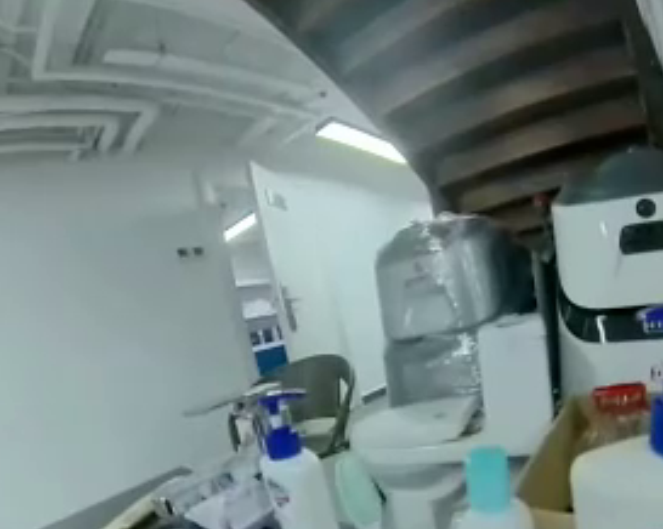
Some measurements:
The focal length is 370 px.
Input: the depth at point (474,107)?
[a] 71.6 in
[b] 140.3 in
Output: a
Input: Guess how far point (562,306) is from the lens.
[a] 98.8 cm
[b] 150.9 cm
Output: a
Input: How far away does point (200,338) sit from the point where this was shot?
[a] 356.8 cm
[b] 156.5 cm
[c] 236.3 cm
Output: c
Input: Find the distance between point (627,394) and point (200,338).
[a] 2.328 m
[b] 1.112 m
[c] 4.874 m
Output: a
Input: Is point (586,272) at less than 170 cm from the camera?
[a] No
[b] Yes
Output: b
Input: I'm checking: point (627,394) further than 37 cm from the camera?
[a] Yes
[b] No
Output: a
